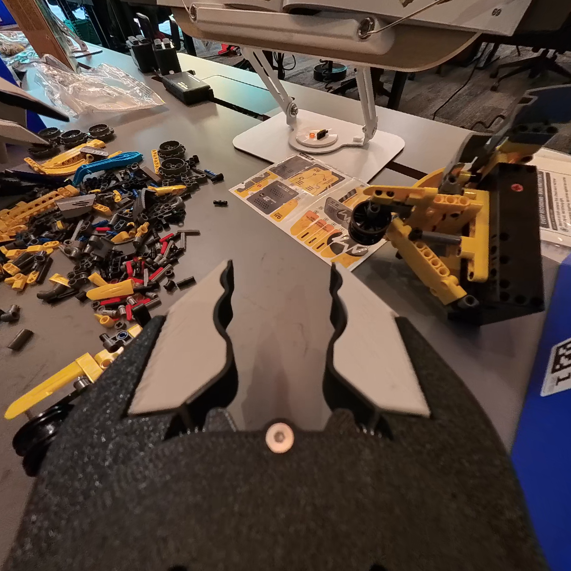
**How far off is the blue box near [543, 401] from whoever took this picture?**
13.9 cm

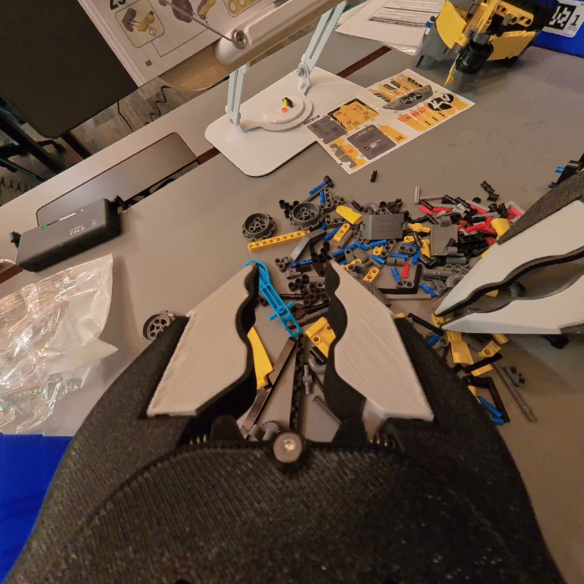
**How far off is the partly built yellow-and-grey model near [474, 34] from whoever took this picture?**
28.2 cm

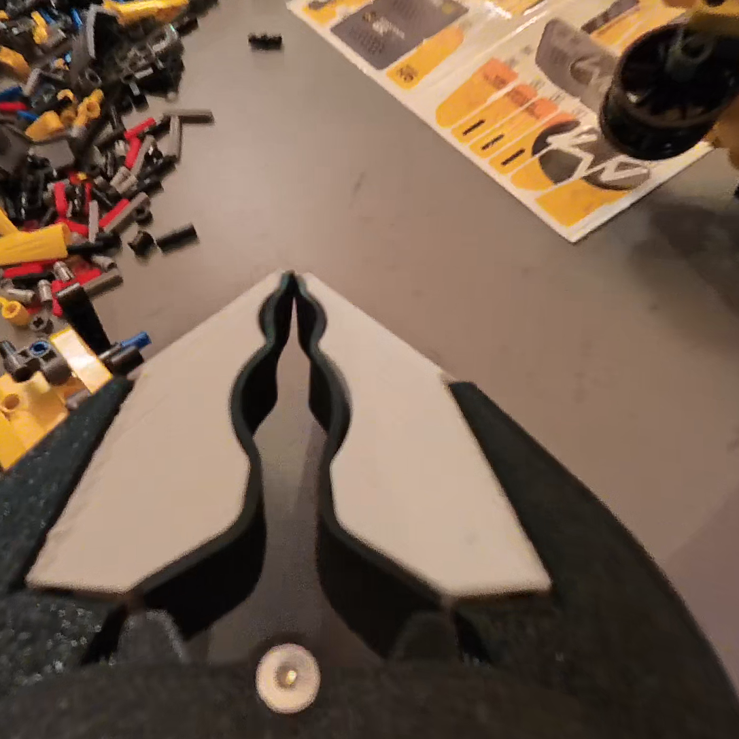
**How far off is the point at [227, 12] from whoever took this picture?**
26.4 cm

